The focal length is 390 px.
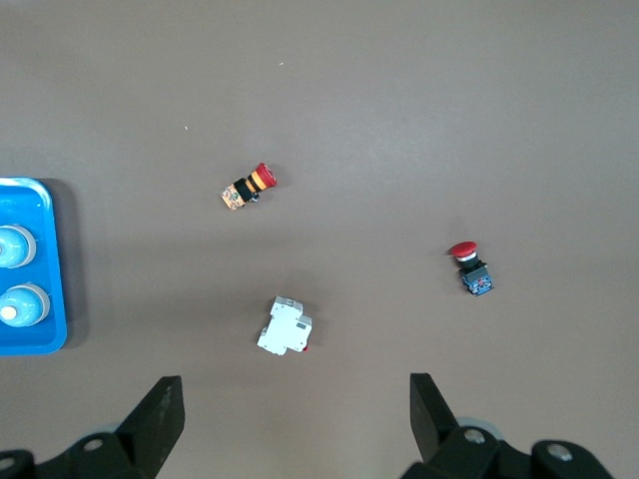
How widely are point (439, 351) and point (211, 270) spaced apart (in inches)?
15.21

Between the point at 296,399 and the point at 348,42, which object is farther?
the point at 296,399

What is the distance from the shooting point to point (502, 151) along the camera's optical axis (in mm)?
578

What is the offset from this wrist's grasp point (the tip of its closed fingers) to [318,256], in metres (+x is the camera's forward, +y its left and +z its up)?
(0.433, -0.005, 0.035)

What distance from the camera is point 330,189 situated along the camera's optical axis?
1.908ft

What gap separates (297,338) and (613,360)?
0.52m

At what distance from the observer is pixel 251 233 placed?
589 millimetres

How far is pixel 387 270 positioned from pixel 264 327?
0.21 m

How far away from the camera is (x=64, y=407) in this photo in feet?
2.05

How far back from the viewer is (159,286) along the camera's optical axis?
1.962 feet

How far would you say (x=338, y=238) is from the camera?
0.59m

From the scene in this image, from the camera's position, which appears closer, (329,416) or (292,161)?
(292,161)

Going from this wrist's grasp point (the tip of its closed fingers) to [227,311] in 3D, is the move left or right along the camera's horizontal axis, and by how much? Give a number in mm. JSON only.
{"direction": "left", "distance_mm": 138}

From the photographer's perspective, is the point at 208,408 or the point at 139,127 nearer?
the point at 139,127

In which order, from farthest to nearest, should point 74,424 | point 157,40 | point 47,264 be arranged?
point 74,424
point 47,264
point 157,40

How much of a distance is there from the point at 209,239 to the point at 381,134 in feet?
1.00

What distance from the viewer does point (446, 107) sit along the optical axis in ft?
1.86

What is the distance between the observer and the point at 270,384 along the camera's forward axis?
2.053 feet

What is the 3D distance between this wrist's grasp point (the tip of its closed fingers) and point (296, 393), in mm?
503

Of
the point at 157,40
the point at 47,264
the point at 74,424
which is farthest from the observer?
the point at 74,424

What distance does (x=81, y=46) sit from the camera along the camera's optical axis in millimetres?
545

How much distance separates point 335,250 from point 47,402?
53.0cm

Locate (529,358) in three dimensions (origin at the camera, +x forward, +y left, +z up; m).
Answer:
(0.628, -0.341, -0.193)

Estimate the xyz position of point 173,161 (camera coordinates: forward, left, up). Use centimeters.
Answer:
(57.0, 22.0, 11.9)

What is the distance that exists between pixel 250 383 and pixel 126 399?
20.4 centimetres

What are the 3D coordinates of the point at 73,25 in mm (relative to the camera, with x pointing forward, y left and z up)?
(541, 351, 305)

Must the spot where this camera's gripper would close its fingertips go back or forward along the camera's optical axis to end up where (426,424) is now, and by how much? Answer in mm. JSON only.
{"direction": "back", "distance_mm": 40}
